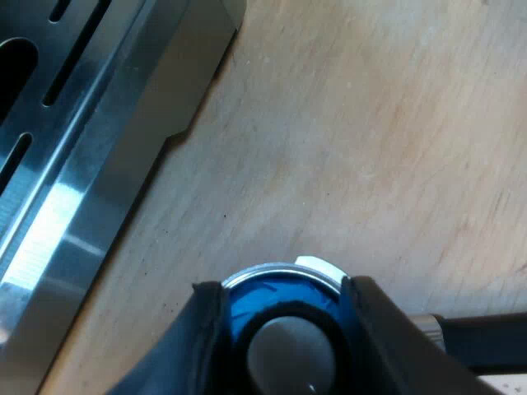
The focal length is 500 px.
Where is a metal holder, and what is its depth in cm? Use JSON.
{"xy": [276, 269], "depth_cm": 16.6}
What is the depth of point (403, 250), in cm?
22.1
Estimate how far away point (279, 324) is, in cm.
10.4
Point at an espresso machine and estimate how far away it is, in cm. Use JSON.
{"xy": [82, 164], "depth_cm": 18.1}
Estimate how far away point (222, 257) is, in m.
0.225
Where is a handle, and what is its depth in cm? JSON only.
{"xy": [486, 332], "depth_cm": 18.4}
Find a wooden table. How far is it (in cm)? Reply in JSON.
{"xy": [370, 148], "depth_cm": 23.4}
